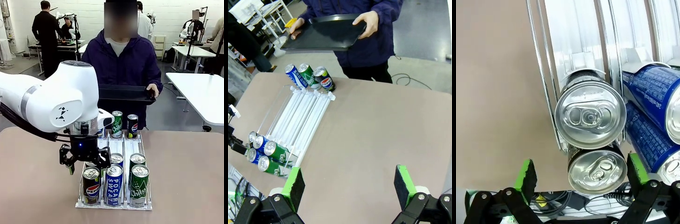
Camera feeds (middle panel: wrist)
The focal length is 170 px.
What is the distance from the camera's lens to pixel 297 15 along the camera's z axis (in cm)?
374.1

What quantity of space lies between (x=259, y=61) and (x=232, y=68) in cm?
49.6

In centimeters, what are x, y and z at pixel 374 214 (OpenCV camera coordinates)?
(9.8, 30.4, 43.2)

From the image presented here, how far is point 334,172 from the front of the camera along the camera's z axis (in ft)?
1.780

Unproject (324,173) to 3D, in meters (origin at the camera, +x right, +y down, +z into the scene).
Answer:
(-0.054, 0.211, 0.553)

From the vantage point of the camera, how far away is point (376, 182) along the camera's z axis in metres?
0.478

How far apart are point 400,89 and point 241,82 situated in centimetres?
234.1

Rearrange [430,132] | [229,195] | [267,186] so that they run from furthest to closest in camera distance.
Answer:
[229,195]
[267,186]
[430,132]

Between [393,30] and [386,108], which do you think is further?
[393,30]

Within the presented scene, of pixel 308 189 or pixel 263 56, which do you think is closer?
pixel 308 189

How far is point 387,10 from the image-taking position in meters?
0.540

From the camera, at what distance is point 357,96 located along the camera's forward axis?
0.659 meters

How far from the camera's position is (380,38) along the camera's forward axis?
0.741m

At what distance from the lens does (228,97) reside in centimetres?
241.2

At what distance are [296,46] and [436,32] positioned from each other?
211.4 centimetres

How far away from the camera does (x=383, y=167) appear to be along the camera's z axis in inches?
19.41

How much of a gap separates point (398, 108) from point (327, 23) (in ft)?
1.526

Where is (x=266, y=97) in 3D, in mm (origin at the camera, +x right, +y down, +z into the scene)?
(-415, -83, 889)

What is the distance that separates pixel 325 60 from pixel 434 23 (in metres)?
1.710

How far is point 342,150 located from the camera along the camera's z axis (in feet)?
1.877

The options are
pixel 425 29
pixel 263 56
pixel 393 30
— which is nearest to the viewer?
pixel 425 29

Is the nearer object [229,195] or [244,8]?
[229,195]

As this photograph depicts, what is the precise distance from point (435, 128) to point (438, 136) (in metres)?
0.030
